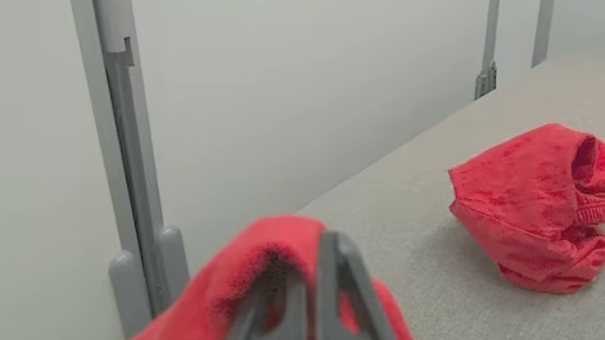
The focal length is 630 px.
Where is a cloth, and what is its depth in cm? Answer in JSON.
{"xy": [541, 187], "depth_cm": 45.0}
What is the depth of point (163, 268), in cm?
85.6
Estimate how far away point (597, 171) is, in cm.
48.7
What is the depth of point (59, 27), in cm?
64.4
